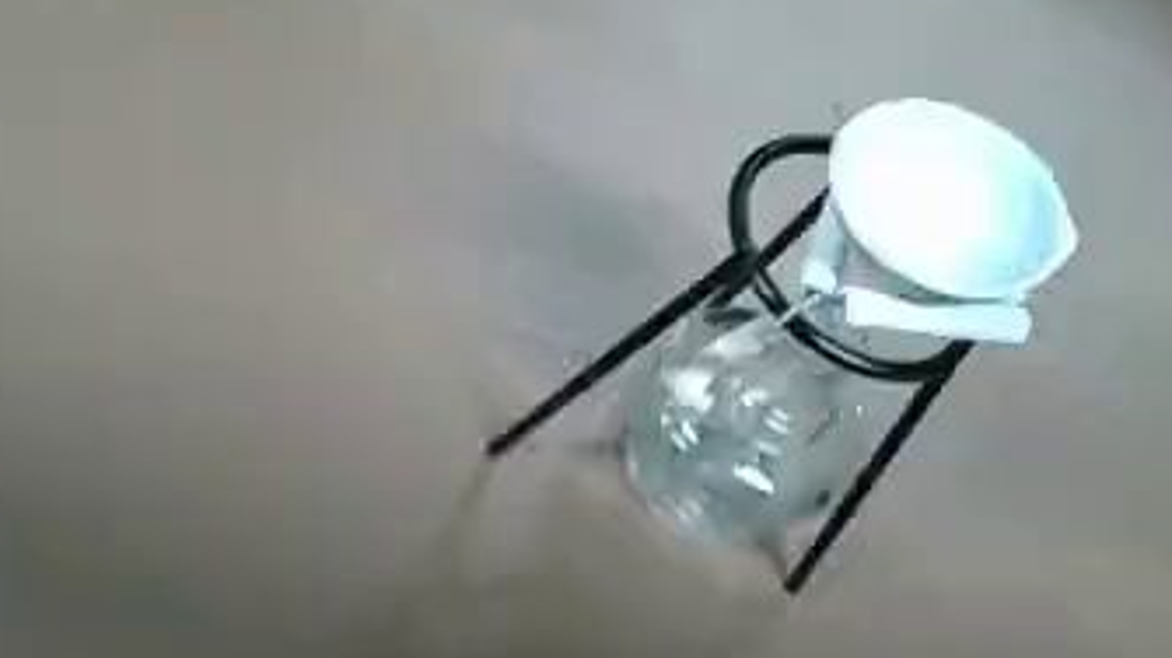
For a two-finger grasp, how wide is the crucible at (953, 197) in millimeters?
=> 66 millimetres
Find the distance between the alcohol lamp at (739, 432) and the camera. [millimeters]
=> 457 millimetres
Need the closer of the tripod at (876, 467) and the clay triangle at (932, 316) to the camera.
=> the clay triangle
What's the depth of the crucible at (953, 197) in this frame in millimeters?
=> 358 millimetres
